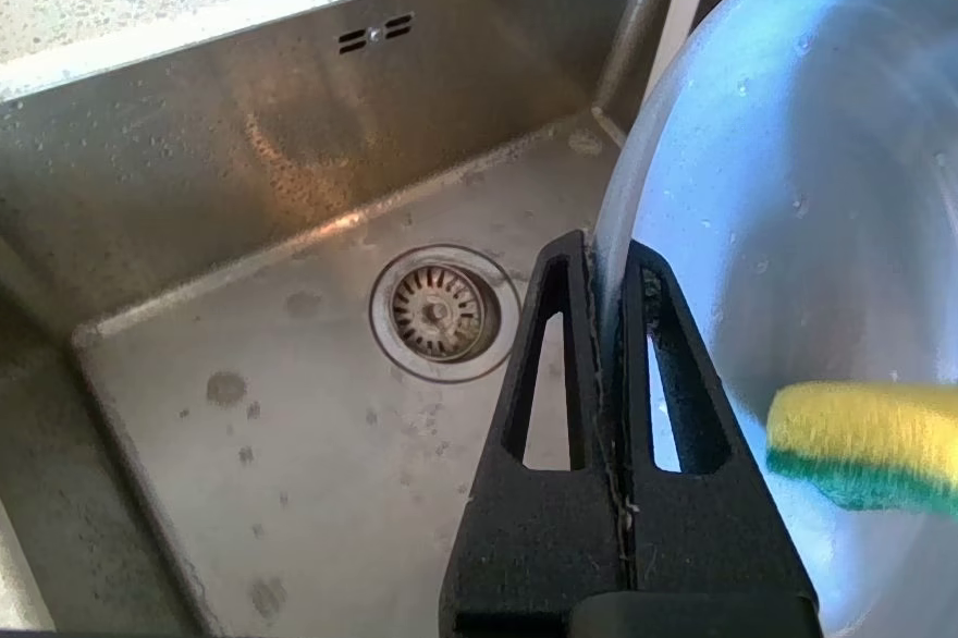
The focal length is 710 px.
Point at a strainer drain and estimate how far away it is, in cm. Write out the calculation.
Position in the image: (442, 308)
Endpoints: (426, 378), (461, 248)
Apparent size = √((461 − 426)² + (378 − 248)²) = 135 px
Actual size ≈ 10.7 cm
Depth = focal length × actual size ÷ apparent size = 710 × 10.7 ÷ 135 = 56.3 cm
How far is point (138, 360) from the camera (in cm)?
46.2
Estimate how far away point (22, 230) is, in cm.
35.2
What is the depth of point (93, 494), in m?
0.351
